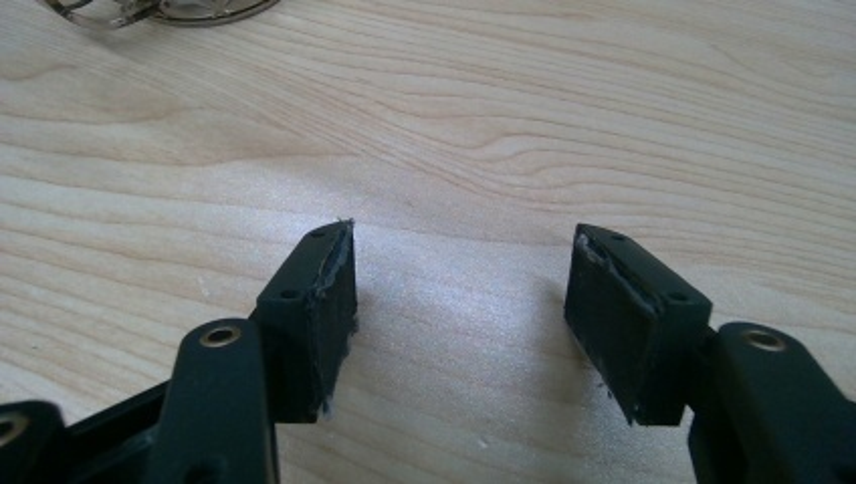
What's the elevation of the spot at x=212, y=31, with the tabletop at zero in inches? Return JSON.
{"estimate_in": 0.0}
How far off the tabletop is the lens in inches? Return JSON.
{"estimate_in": 4.1}
